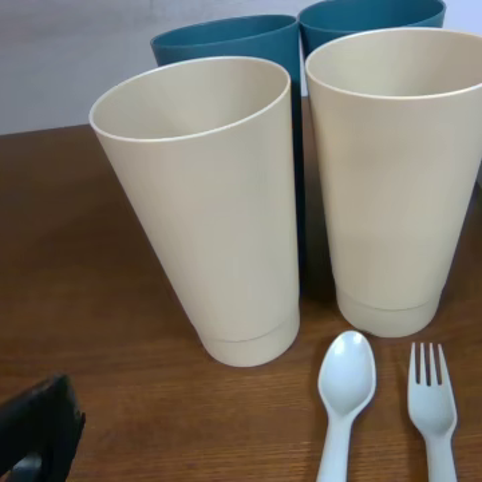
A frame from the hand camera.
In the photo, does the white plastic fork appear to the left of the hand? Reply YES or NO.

NO

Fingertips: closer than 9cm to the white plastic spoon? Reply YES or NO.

NO

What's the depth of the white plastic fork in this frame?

24.4cm

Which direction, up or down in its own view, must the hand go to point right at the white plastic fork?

Down

